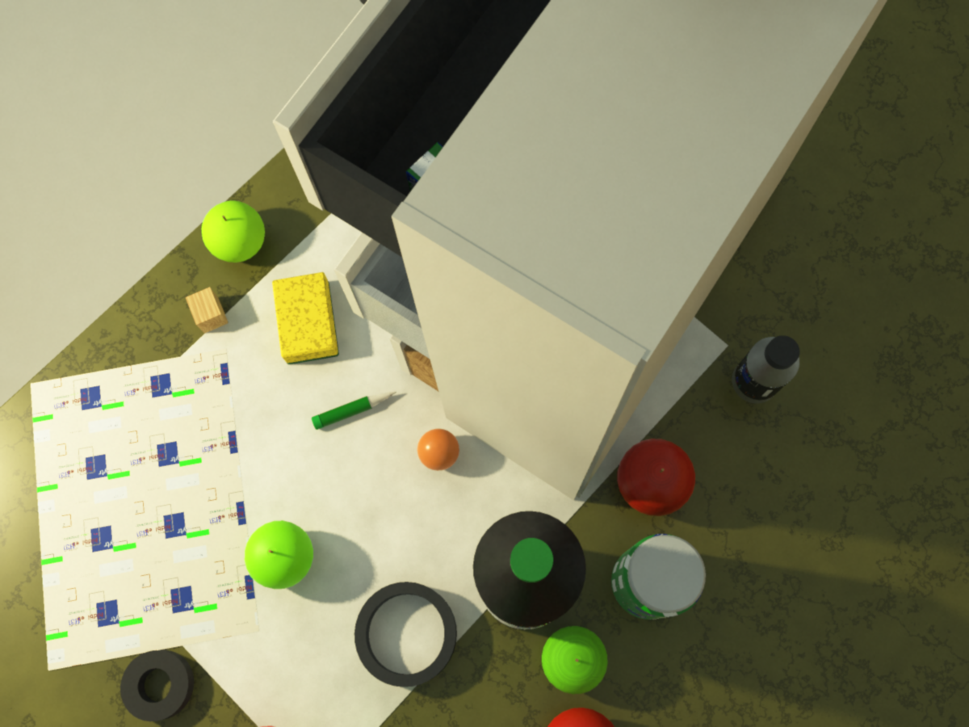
1. Does the camera see pixel [147, 246] from a shorter distance than the ball at [438, 449]? Reply YES or NO.
NO
2. Give the 3D distance separating the marker at [348, 409] and the jar at [658, 577].
364 mm
3. Can you tell how far the jar at [658, 577] is from the camera?
879 mm
4. camera to pixel [75, 191] distance pls
2101 mm
5. Say the depth of the marker at [348, 409].
1047 mm
